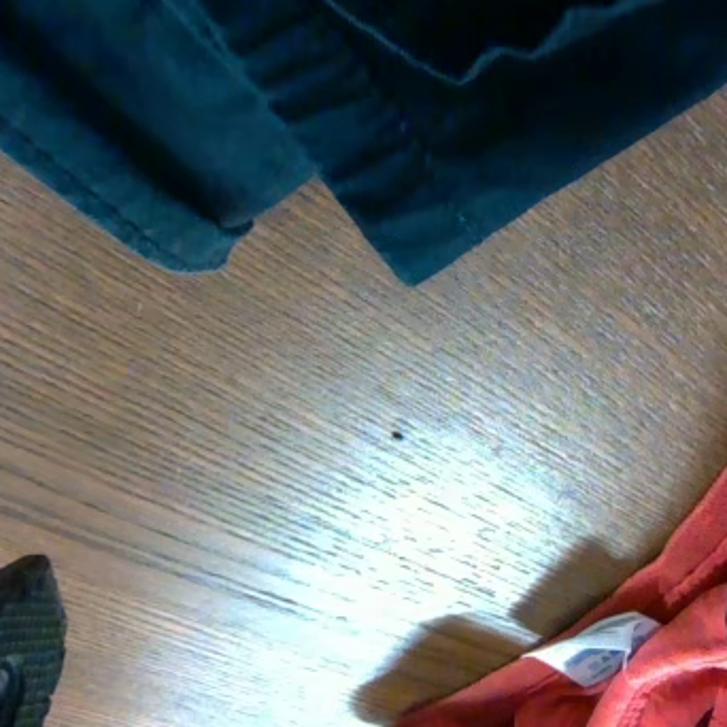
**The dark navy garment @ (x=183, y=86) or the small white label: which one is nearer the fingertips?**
The dark navy garment, it's closer.

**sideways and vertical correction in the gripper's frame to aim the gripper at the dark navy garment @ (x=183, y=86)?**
Go 0.028 m left and 0.063 m up.

